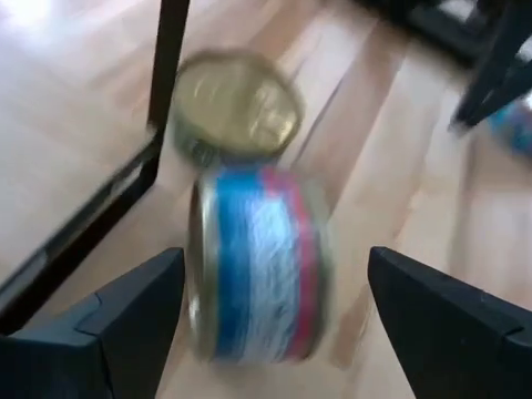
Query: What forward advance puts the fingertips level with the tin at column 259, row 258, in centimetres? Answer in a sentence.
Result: Counting only the direction the gripper points, the tin at column 259, row 258 is ahead of the jaw tips by 1.4cm.
